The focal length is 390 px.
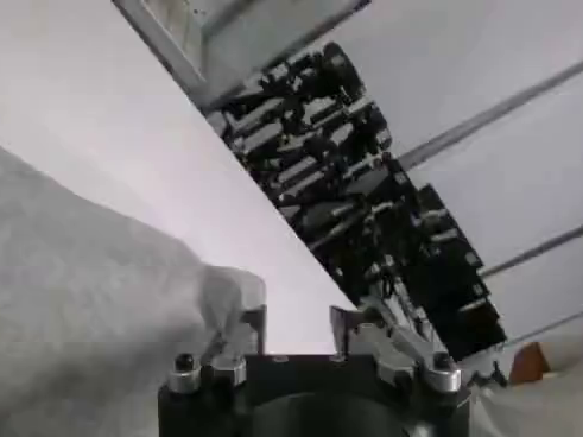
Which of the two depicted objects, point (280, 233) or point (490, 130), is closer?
point (280, 233)

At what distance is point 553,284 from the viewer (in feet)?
9.29

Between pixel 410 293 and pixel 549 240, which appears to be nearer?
pixel 410 293

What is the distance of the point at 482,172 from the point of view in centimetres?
214.5

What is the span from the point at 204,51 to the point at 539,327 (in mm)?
3292

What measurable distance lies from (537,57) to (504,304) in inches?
71.17

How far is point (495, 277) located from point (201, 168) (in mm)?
2707

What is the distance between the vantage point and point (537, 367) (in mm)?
918

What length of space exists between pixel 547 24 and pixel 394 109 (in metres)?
0.69

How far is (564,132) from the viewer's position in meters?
2.07

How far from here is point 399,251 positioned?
5.466 ft

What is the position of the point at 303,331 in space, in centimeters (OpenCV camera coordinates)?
(1.4, 14.4, 49.7)

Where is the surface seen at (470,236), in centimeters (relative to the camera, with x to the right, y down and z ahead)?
(111.7, 11.6, 248.1)

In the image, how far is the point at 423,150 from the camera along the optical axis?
194.8cm

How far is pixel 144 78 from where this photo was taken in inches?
17.15

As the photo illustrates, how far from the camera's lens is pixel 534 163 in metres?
2.18

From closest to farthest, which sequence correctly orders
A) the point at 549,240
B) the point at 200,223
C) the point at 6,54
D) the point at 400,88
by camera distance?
the point at 6,54, the point at 200,223, the point at 400,88, the point at 549,240

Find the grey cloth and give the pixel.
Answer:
(29, 308)
